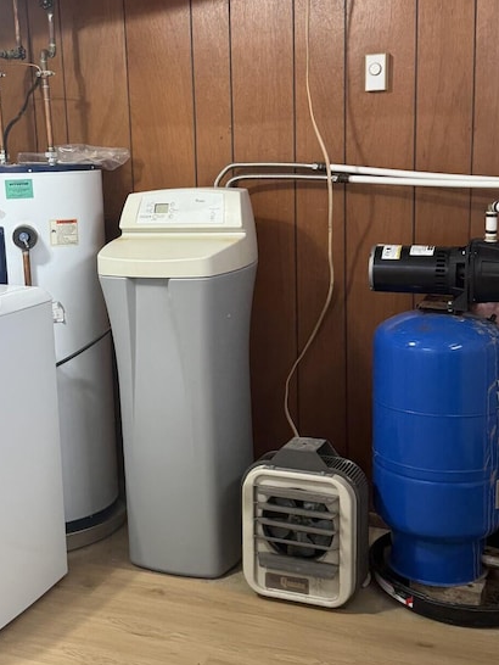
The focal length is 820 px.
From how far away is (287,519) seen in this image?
2335 mm

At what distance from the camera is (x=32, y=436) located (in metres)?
2.29

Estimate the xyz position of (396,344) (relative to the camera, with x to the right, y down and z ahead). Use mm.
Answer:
(389, 30, 2192)

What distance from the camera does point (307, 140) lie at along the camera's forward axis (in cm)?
264

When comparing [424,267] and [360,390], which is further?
[360,390]

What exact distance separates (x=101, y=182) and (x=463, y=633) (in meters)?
1.76

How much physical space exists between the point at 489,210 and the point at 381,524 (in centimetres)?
115

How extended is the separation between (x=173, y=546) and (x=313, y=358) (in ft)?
2.53

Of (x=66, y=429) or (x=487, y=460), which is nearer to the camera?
(x=487, y=460)

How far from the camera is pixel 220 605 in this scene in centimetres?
234

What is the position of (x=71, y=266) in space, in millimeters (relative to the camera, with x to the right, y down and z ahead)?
(-571, -212, 2578)

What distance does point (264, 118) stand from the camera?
8.78ft

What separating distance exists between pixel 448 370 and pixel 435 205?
2.11ft

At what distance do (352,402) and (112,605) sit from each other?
39.5 inches

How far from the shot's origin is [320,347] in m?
2.75

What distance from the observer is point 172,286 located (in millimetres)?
2259

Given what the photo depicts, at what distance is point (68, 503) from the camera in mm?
2687

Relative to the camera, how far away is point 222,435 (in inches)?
94.7

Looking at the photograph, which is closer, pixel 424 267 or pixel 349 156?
pixel 424 267

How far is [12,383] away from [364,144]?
4.28 feet

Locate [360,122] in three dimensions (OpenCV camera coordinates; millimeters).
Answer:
(350, -662, 2569)
